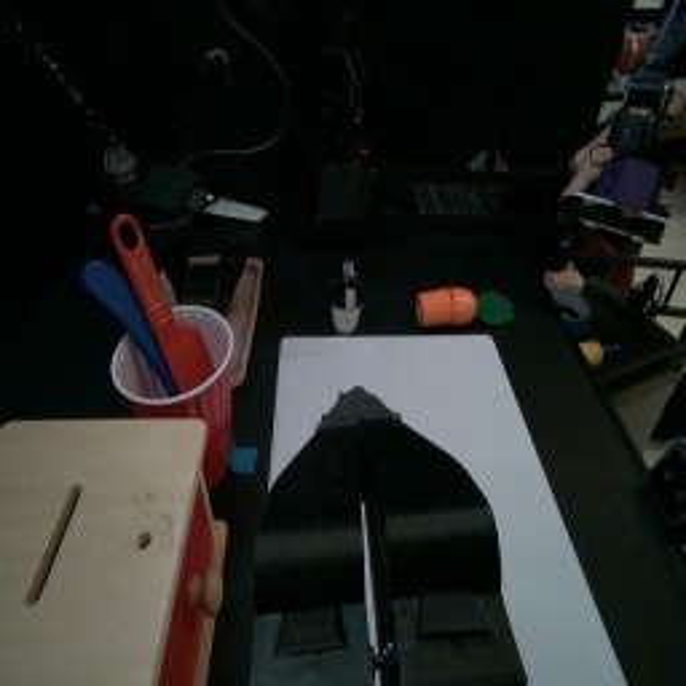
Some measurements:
dist the wooden box at pixel (95,550) to the point at (641,663)?
A: 1.486 m
B: 0.372 m
C: 0.743 m
D: 2.970 m
B
Which object has the greater depth, the wooden box at pixel (95,550) or the blue knife at pixel (140,322)?
A: the blue knife
B: the wooden box
A
How far apart, point to point, are the point at (261,73) and the blue knife at pixel (140,322)?
A: 0.120 m
B: 0.252 m
C: 0.057 m
D: 0.529 m
D
